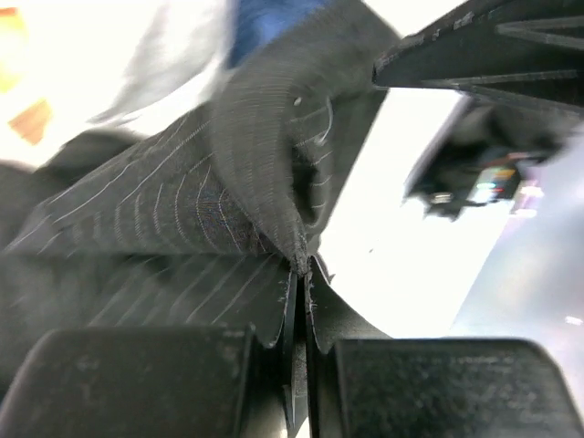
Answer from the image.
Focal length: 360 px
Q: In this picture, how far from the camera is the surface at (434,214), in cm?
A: 40.9cm
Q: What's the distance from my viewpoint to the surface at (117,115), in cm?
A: 20.4cm
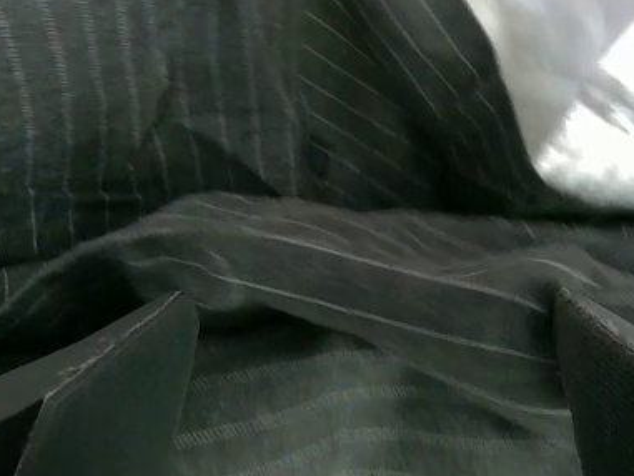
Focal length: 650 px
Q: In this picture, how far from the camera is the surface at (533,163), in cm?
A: 22.2cm
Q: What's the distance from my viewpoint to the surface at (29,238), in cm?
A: 19.9cm
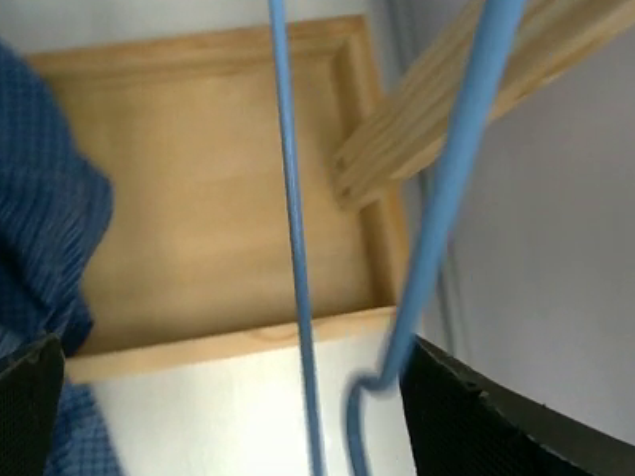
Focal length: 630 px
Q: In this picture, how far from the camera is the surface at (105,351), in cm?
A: 44.8cm
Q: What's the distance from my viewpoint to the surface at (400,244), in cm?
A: 46.4cm
